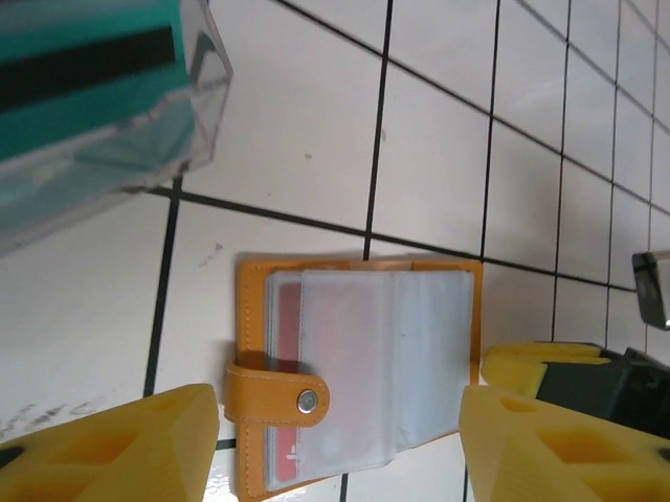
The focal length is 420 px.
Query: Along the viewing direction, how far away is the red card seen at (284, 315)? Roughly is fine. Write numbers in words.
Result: Eighteen centimetres.
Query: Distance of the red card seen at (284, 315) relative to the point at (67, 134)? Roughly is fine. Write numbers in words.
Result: Eleven centimetres.
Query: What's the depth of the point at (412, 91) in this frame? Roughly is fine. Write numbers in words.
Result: Twenty-four centimetres.
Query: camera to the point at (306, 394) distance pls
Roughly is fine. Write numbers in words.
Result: Eighteen centimetres.
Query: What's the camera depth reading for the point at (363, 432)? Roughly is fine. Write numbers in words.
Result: Twenty centimetres.
